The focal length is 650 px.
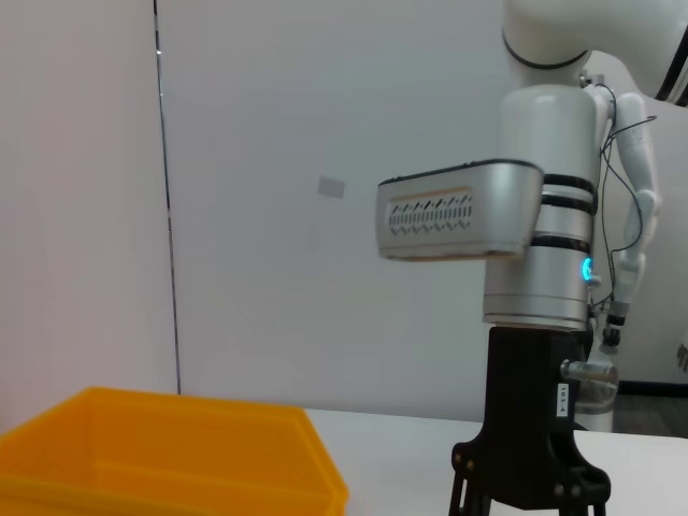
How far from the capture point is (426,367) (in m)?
0.745

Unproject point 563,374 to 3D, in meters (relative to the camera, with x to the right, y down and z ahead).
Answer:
(0.123, 0.062, 0.357)

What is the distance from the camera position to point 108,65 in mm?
656

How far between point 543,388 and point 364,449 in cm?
34.2

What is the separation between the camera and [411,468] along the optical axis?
62.6 centimetres

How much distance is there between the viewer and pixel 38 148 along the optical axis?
0.568 meters

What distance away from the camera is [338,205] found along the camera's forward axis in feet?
2.396

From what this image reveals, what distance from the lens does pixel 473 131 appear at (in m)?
0.688

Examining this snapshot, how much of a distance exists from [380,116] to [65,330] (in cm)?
38.1

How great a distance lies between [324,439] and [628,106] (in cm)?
180.8

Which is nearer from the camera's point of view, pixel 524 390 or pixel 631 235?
pixel 524 390

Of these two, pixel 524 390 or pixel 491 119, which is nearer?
pixel 524 390

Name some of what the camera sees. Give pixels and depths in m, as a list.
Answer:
- yellow bin (162, 453): 0.501 m

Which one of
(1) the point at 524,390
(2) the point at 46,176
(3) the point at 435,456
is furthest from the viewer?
(3) the point at 435,456

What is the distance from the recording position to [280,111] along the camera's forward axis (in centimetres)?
72.4

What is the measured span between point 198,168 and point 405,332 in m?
0.303

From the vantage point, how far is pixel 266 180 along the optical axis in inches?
29.19

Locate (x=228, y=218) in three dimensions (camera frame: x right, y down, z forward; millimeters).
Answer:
(-126, -49, 758)
